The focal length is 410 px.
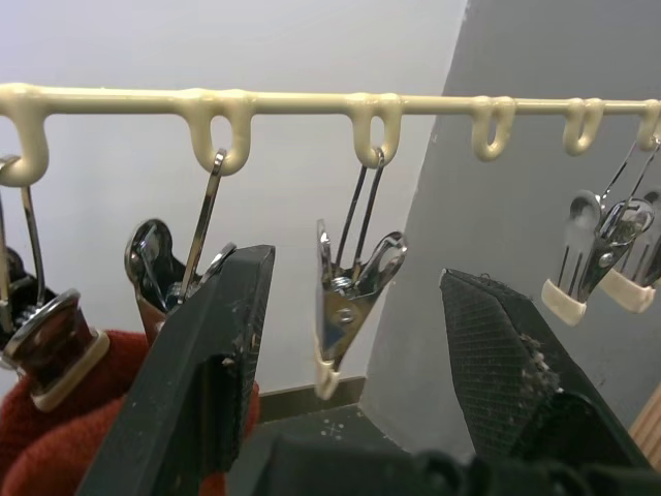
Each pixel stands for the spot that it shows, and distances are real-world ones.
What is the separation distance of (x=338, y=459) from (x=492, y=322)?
1.72 inches

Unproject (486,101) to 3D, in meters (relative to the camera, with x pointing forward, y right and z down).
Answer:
(0.151, 0.059, -0.054)

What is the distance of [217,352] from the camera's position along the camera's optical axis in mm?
64

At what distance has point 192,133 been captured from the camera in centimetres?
12.4

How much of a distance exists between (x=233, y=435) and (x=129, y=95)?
10.3 cm

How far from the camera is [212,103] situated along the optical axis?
4.73 inches

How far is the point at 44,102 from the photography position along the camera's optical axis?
11.0 cm

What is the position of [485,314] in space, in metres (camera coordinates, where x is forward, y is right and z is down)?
(0.084, 0.033, 0.014)

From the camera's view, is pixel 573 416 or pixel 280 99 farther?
pixel 280 99

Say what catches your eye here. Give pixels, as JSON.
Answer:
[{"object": "bare metal clip", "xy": [350, 299]}]

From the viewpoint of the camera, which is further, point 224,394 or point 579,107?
point 579,107

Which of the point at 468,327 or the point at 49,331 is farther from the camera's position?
the point at 49,331

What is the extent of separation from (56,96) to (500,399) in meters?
0.131

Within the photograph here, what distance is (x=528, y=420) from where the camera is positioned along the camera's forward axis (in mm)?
66

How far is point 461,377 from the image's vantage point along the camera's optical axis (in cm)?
9.1

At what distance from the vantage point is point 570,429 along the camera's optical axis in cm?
6.4

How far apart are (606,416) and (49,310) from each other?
0.534 feet

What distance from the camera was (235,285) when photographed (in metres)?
0.078
